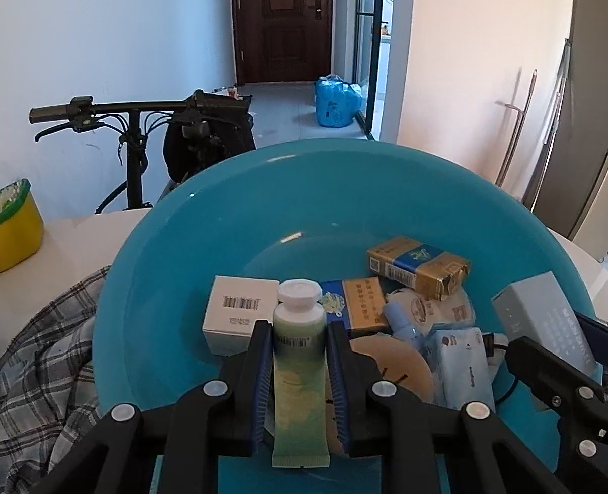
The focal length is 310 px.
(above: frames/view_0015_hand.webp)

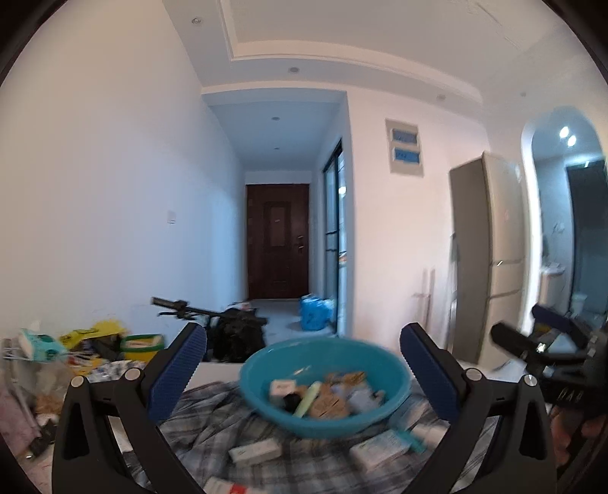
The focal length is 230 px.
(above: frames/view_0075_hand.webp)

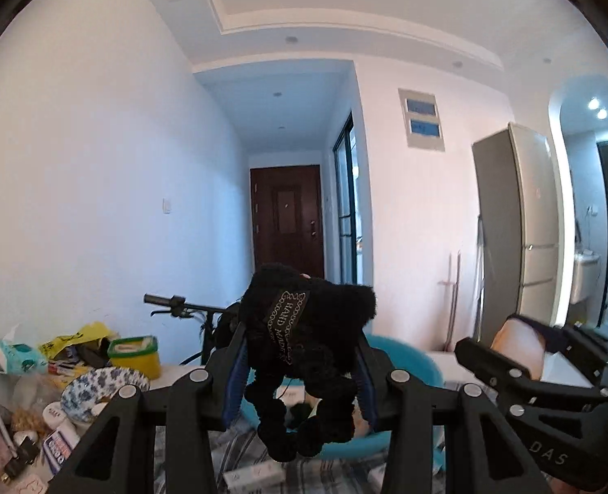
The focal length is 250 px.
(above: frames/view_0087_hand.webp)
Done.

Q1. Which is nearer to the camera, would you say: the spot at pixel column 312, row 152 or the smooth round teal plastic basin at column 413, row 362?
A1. the smooth round teal plastic basin at column 413, row 362

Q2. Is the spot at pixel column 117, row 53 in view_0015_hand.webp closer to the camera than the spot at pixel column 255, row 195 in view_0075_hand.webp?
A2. yes

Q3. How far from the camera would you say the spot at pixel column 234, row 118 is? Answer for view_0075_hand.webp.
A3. 217 cm

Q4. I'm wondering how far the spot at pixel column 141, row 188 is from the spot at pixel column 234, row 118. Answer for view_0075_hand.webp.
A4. 169 cm

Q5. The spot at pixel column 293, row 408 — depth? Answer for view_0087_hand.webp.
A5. 35 cm

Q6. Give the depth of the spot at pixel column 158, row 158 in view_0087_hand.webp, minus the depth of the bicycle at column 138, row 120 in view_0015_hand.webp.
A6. 64 cm

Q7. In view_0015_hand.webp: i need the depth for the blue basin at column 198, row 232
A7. 24 cm

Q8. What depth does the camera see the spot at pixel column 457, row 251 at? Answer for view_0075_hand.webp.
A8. 173 cm

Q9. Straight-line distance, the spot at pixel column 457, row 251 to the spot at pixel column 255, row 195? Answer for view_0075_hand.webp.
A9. 360 cm

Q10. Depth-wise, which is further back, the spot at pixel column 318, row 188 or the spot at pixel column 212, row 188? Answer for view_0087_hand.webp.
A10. the spot at pixel column 318, row 188

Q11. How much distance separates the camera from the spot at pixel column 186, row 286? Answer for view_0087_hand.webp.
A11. 157 cm

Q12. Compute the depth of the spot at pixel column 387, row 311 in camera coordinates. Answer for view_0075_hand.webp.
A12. 175 cm

